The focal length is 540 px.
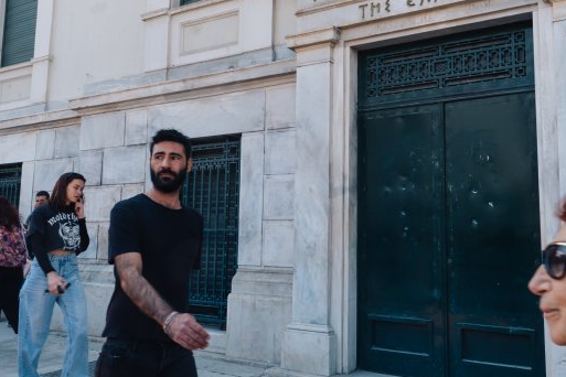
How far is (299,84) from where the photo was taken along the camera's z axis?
6.17 meters

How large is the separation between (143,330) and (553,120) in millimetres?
3757

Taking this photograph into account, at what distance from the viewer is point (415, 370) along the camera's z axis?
5408mm

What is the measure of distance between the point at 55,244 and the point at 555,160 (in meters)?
4.48

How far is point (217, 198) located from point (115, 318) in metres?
4.35

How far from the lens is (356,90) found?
6.06m

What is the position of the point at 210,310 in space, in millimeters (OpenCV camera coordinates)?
(-927, 1569, 7158)

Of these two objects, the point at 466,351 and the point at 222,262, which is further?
the point at 222,262

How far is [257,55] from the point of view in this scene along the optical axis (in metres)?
6.91

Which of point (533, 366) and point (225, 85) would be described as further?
point (225, 85)

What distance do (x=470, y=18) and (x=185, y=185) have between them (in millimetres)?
4283

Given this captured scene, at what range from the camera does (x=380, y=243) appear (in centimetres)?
575

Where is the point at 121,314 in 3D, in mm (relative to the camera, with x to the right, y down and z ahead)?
(-800, 630, 2818)

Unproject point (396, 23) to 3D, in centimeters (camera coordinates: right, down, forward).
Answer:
(120, -174, 554)

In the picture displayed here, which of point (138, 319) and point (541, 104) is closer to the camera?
point (138, 319)

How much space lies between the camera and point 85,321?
502 centimetres

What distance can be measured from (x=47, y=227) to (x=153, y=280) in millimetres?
2556

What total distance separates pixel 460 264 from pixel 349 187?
4.63 ft

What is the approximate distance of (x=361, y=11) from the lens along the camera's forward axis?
5.79m

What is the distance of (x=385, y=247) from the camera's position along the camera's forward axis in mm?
5706

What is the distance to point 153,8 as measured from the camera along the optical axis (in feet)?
26.5

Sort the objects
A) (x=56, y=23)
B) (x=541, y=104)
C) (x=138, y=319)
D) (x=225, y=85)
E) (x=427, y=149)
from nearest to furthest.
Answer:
(x=138, y=319), (x=541, y=104), (x=427, y=149), (x=225, y=85), (x=56, y=23)

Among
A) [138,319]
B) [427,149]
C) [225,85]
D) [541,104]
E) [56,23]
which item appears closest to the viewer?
[138,319]
